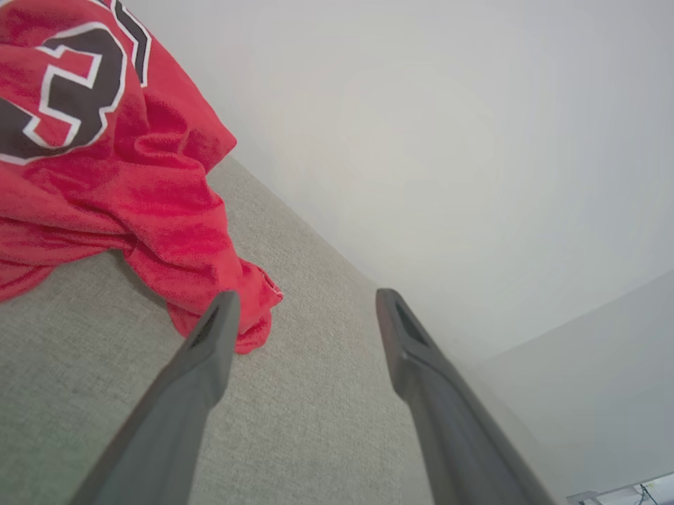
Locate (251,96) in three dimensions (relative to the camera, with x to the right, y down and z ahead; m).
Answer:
(-0.120, -0.218, 0.469)

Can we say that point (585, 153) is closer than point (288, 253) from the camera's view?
No

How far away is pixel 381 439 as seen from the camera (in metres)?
0.265

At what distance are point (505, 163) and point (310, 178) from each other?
296mm

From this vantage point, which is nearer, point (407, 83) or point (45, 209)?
point (45, 209)

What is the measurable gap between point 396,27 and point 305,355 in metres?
0.406

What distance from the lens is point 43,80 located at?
121mm

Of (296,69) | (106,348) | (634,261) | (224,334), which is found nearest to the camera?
(224,334)

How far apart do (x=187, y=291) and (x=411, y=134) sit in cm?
42.2

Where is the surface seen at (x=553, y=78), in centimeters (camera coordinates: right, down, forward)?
(28.7, -23.2, 46.3)

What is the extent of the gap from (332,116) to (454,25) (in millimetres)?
187

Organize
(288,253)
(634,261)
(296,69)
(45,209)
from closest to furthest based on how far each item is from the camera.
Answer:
(45,209)
(288,253)
(296,69)
(634,261)

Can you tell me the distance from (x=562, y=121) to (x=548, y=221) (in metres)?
0.168

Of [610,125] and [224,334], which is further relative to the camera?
[610,125]

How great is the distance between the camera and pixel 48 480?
12.0 cm

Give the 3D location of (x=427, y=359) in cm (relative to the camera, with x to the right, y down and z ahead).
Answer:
(1.9, 2.3, 7.7)

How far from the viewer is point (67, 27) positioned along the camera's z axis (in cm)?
13.1

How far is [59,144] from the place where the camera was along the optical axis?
129 mm

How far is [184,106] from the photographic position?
0.178 metres

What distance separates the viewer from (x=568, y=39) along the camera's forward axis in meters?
0.439

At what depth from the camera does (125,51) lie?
14.4 cm

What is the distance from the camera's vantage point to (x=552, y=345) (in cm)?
79.5

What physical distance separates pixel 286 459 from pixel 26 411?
0.430ft
